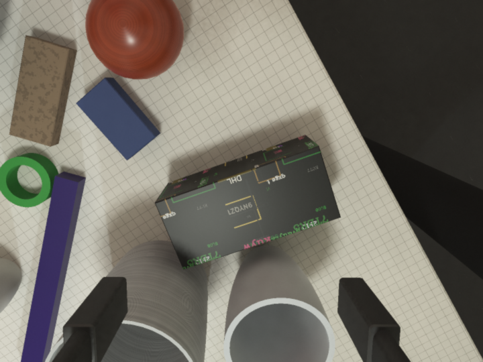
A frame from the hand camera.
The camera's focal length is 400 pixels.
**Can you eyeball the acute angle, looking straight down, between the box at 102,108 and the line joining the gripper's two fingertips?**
approx. 51 deg

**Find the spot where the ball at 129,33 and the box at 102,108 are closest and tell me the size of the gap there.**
approx. 12 mm

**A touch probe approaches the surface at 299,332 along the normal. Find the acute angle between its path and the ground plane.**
approx. 5 deg

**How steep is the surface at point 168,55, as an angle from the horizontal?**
approx. 67 deg

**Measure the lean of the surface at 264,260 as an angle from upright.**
approx. 7 deg

